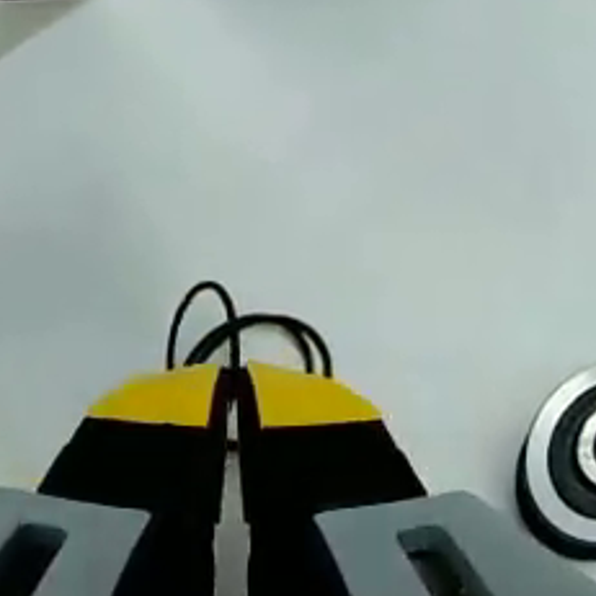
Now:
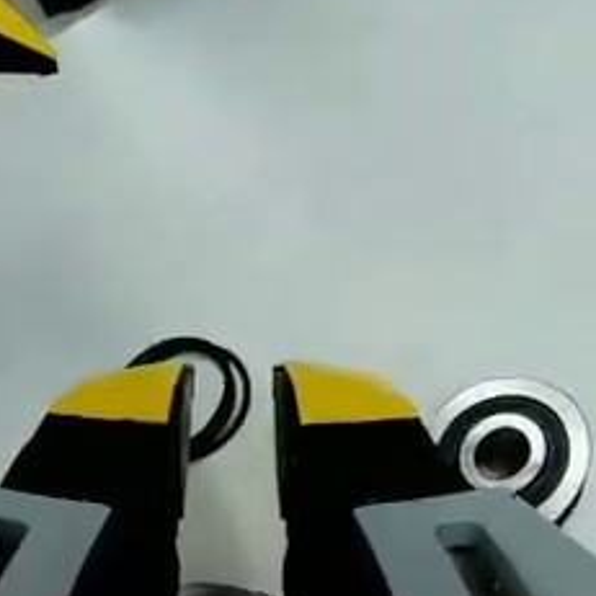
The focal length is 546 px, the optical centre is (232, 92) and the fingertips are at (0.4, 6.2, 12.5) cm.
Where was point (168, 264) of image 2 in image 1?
[219, 223]
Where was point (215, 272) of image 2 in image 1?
[265, 232]
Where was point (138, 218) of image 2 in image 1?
[190, 176]
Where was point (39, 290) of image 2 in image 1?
[85, 253]
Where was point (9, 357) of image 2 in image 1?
[52, 325]
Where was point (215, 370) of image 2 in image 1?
[286, 343]
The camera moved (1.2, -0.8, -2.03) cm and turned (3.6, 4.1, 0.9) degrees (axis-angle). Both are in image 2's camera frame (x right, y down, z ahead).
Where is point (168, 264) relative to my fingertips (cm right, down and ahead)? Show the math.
Same point in image 1: (219, 223)
Lens distortion: too large to triangulate
Depth by eye ~ 21.2 cm
Right of the camera ~ -2.6 cm
Down from the camera ~ 7.0 cm
Offset = (right, down, depth) - fingertips = (-2.6, 7.0, 21.2) - (0.4, 6.2, 12.5) = (-3.0, 0.8, 8.7) cm
Between the fingers? no
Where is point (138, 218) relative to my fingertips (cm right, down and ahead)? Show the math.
Same point in image 1: (190, 176)
Lens distortion: too large to triangulate
Depth by eye ~ 24.6 cm
Right of the camera ~ -4.4 cm
Down from the camera ~ 5.8 cm
Offset = (right, down, depth) - fingertips = (-4.4, 5.8, 24.6) - (0.4, 6.2, 12.5) = (-4.8, -0.4, 12.1) cm
Between the fingers? no
